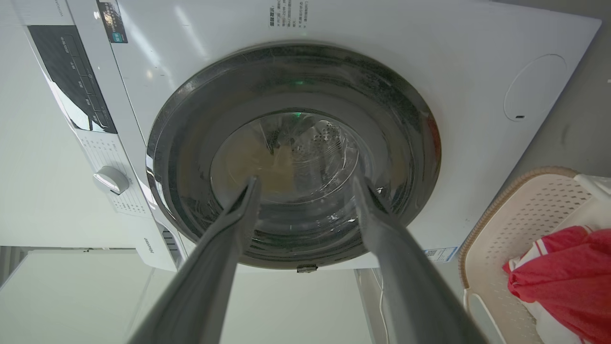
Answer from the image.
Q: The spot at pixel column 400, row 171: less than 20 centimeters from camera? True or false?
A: false
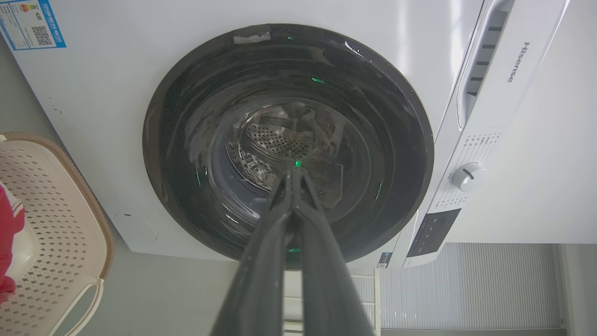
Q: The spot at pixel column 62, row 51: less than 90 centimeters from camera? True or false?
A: true
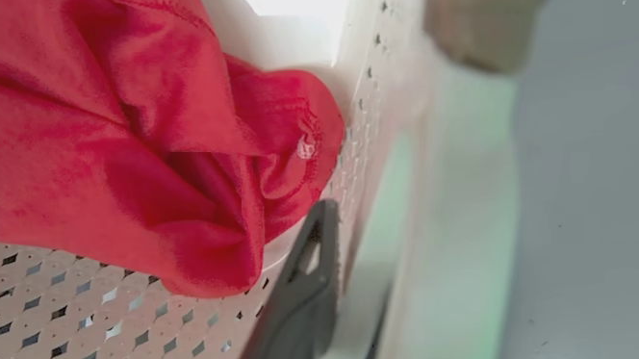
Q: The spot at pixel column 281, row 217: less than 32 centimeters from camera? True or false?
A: true
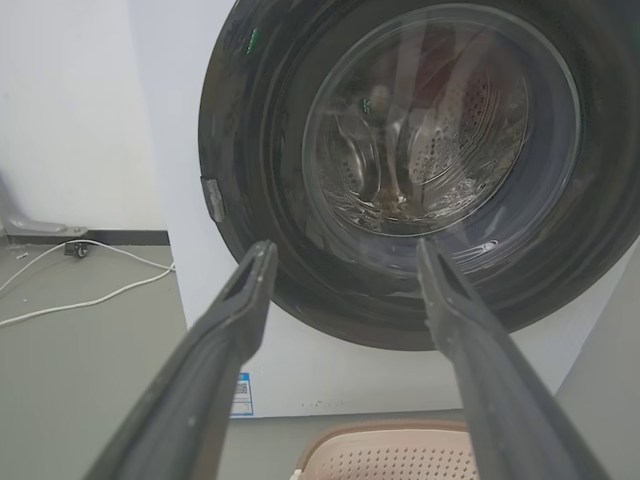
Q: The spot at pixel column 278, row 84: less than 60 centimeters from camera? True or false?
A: true
